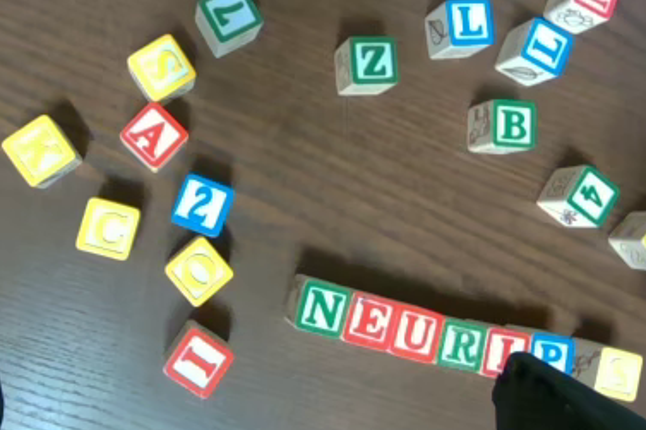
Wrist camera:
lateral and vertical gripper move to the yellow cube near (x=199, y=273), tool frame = Left 3cm; down 11cm
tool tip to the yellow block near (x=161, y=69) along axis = 25cm
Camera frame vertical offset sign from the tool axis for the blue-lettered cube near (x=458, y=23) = Up
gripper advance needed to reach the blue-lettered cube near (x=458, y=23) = 29cm
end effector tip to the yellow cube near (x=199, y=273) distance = 23cm
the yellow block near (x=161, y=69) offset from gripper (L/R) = Left 5cm
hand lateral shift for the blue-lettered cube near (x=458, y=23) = Right 14cm
